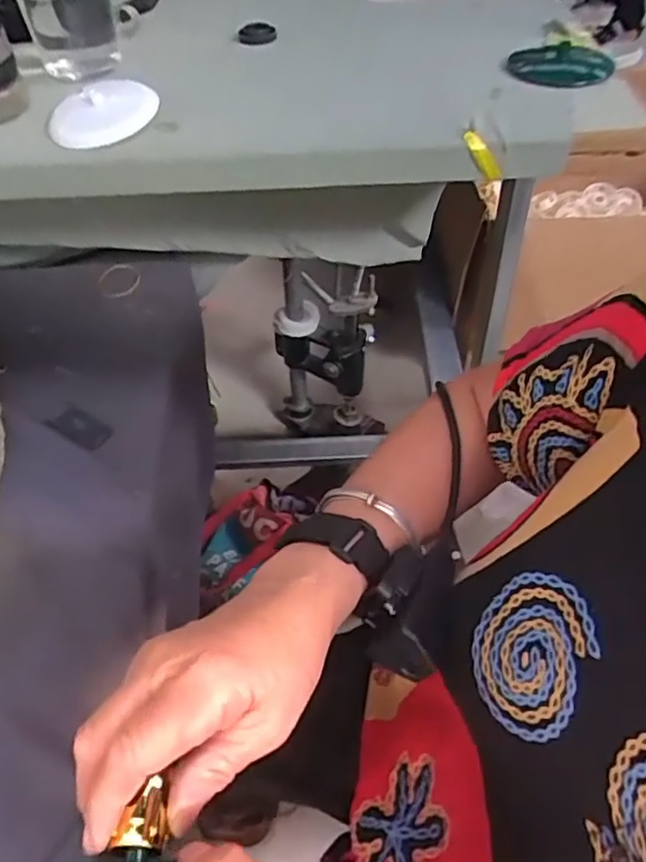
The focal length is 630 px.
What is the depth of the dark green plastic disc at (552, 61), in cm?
47.6
